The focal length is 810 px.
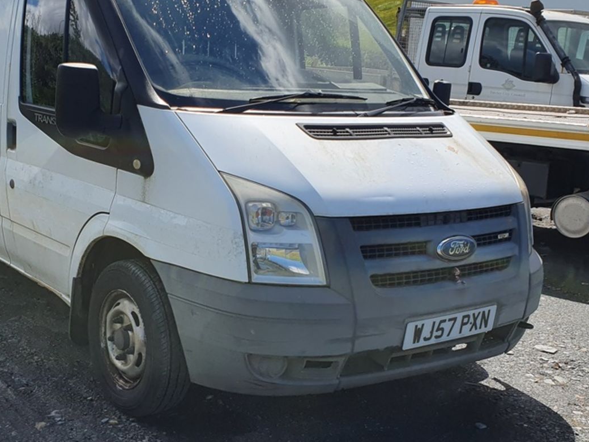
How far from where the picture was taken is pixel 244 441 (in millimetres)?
3723

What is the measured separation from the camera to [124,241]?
12.3 ft

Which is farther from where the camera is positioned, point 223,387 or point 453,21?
point 453,21

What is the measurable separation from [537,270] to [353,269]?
114 centimetres

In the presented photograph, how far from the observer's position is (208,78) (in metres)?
3.75

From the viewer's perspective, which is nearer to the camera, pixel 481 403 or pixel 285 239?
pixel 285 239

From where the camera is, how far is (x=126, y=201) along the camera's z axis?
12.0 ft

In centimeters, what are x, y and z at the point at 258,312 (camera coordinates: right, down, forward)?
(-14, 36, 321)

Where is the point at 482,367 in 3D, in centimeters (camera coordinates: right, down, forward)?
(106, 83, 475)

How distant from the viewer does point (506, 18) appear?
1081 centimetres

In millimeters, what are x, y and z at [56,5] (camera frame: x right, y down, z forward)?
(-1233, -1119, 4115)

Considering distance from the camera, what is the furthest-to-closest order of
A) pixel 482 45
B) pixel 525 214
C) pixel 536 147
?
pixel 482 45
pixel 536 147
pixel 525 214

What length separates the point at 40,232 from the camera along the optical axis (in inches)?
169

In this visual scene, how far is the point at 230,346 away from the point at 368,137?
111 cm

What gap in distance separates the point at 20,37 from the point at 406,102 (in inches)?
84.8

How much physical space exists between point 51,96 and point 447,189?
2.07 m

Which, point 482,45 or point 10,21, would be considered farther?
point 482,45

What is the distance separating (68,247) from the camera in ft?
13.3

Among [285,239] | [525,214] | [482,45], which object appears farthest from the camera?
[482,45]

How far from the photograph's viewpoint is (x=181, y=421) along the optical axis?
3.85 m

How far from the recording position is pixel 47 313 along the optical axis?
17.4 ft

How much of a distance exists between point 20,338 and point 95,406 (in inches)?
43.6

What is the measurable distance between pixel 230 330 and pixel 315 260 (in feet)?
1.47
